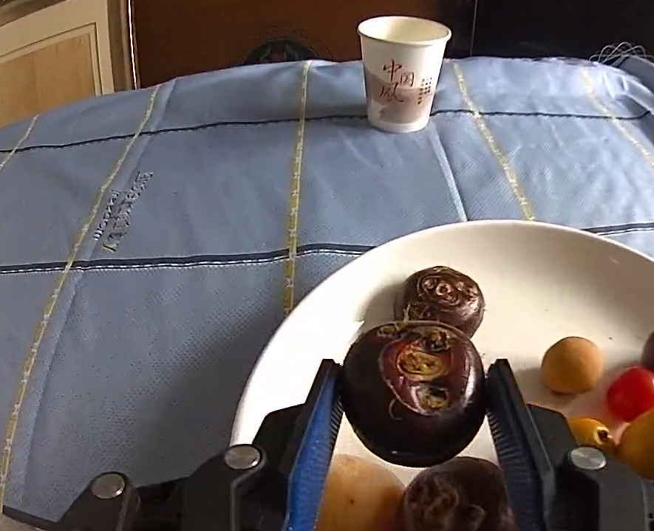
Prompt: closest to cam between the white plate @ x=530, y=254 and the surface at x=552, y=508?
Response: surface at x=552, y=508

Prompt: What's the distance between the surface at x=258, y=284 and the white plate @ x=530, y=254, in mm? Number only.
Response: 152

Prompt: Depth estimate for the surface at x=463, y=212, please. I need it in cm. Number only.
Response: 29.1

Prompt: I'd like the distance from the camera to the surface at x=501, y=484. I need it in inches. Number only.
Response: 4.4

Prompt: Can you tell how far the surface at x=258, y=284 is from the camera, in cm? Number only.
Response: 25.7

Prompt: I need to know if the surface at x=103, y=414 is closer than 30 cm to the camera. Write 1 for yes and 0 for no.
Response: 1

